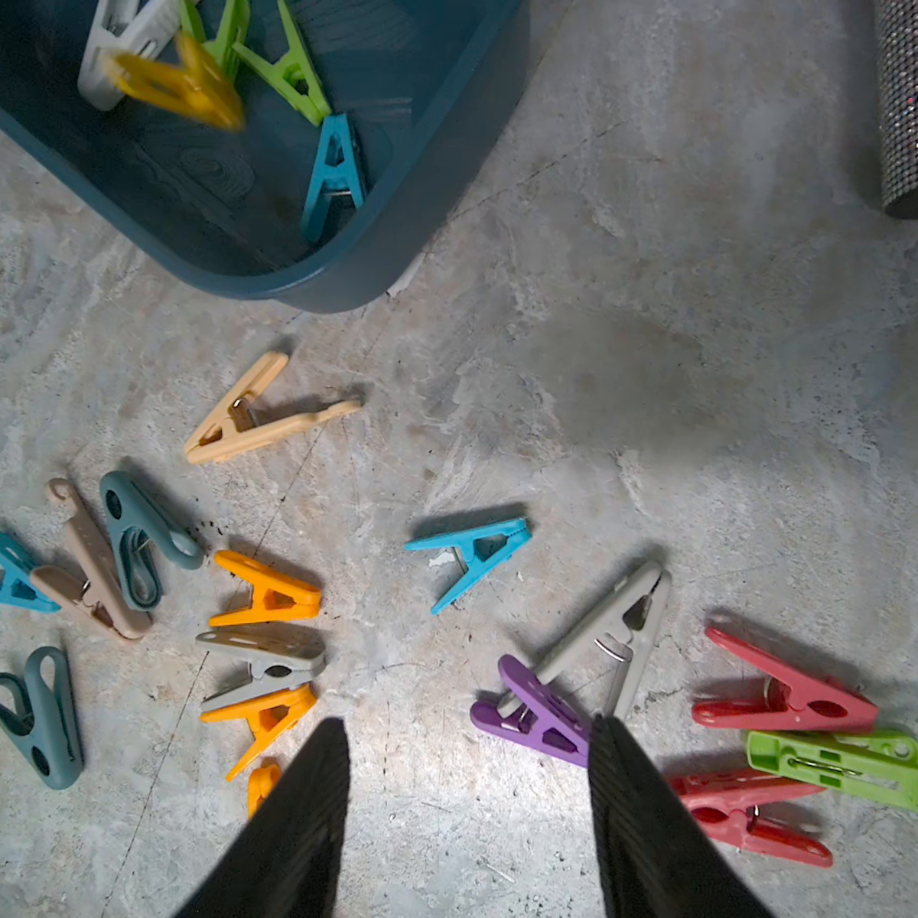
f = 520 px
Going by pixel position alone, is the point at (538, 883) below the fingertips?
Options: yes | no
yes
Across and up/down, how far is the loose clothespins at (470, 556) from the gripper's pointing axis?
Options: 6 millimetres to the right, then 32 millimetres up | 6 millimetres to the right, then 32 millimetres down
6 millimetres to the right, then 32 millimetres down
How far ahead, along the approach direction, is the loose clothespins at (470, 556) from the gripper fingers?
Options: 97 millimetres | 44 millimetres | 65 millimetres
97 millimetres
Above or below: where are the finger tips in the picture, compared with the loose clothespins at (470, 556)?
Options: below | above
below
